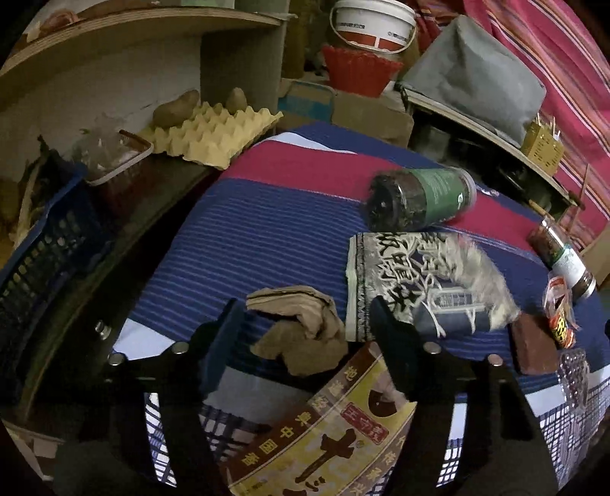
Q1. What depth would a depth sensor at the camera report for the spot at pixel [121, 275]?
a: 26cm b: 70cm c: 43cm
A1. a

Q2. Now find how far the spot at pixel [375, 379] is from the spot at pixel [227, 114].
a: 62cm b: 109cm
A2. a

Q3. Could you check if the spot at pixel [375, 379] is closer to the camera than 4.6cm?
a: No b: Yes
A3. a

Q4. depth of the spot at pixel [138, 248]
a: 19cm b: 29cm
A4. b

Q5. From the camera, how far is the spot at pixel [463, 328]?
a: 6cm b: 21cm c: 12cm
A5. c

